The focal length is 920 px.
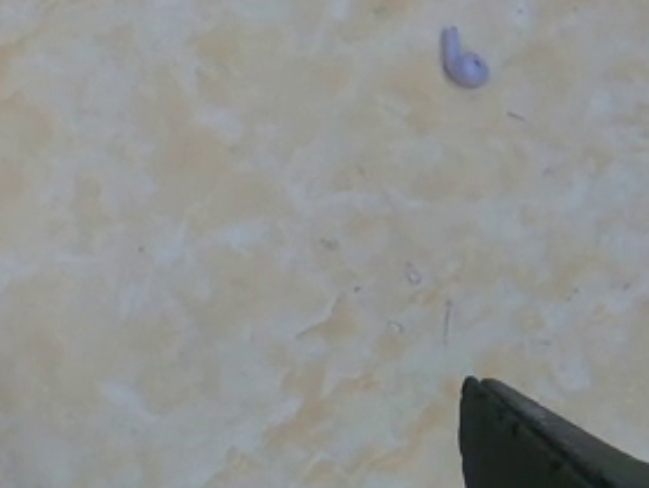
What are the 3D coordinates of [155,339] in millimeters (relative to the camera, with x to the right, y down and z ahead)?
(-73, 41, 385)

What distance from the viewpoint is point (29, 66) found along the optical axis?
430mm

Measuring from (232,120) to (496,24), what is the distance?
134 mm

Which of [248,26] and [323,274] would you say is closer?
[323,274]

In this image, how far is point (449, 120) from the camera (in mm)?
432

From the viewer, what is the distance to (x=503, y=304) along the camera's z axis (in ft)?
1.317

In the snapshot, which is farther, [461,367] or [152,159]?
[152,159]

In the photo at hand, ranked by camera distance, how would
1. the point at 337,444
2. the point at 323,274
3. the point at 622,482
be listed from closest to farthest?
the point at 622,482 → the point at 337,444 → the point at 323,274

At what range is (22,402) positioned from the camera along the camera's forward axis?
37.1 cm

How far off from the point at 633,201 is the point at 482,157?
6.7 cm

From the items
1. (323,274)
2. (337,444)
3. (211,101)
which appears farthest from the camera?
(211,101)

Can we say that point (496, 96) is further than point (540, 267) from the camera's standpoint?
Yes

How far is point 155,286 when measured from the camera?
1.293 feet

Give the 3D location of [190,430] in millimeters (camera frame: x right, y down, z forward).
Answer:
(-56, 78, 372)

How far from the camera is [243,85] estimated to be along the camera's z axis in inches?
17.03

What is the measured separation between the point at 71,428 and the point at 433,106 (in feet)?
0.715

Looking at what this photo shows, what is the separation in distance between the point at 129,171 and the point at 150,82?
47mm

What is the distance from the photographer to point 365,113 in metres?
0.431

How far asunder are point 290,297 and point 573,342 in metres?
0.119

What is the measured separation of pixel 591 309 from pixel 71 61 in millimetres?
262

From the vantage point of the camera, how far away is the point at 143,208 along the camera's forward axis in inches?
16.02

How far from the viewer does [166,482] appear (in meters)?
0.364

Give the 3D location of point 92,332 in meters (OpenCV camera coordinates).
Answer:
(-0.101, 0.038, 0.385)
